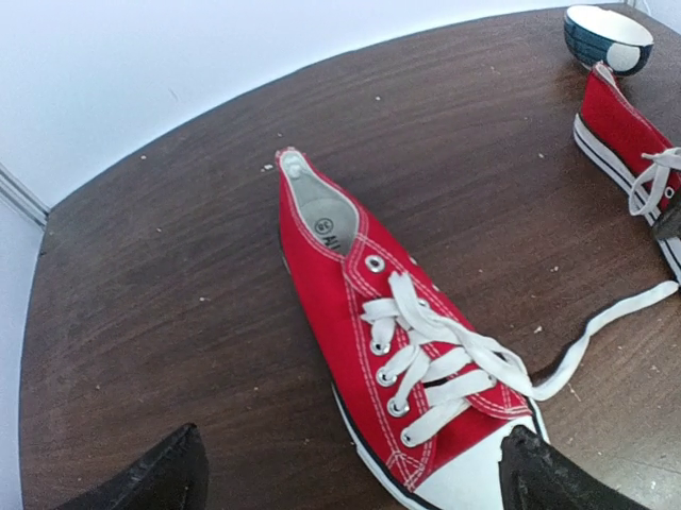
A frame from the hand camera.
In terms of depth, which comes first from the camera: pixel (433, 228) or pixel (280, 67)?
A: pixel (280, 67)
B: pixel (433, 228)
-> B: pixel (433, 228)
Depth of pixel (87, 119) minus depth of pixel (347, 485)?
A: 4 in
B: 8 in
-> B: 8 in
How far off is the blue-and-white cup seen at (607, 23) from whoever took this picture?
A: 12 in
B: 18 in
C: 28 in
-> A: 12 in
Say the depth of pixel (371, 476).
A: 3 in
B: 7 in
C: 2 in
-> B: 7 in
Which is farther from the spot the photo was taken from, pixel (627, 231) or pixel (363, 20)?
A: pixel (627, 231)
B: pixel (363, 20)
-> B: pixel (363, 20)
